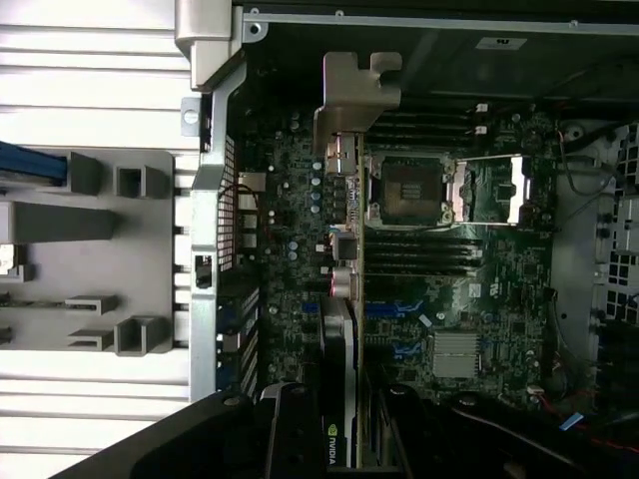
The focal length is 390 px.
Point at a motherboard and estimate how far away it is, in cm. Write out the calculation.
Position in the image: (455, 289)
Edges: (246, 255), (551, 259)
Size in the image = √((551 − 246)² + (259 − 255)²) = 305 px
Real size ≈ 29.8 cm
Distance = focal length × real size / size in the image = 390 × 29.8 / 305 = 38.1 cm
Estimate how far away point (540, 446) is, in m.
0.081
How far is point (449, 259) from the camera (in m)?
0.382
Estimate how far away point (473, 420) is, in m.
0.095
